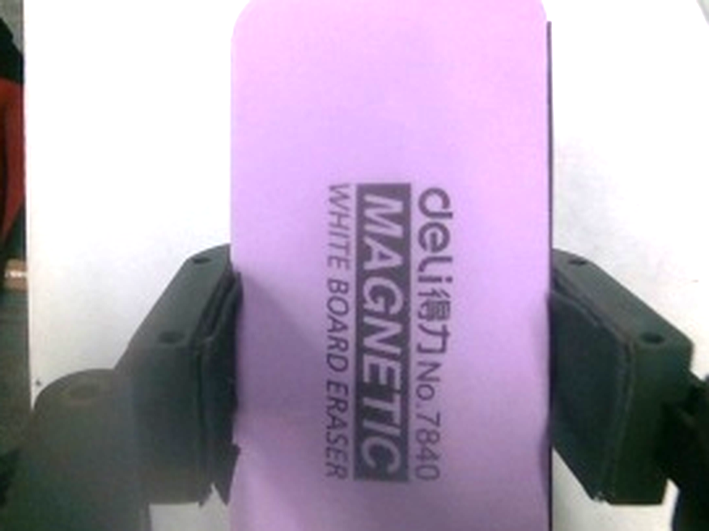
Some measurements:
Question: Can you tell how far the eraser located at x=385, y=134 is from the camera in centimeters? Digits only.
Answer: 7.7

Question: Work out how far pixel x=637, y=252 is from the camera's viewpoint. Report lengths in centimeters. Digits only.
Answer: 13.0

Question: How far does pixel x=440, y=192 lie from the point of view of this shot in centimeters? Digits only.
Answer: 7.8

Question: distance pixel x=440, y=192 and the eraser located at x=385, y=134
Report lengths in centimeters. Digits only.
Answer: 1.1

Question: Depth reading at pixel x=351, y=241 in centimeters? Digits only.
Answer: 7.9

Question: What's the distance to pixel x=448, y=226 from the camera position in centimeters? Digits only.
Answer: 7.9

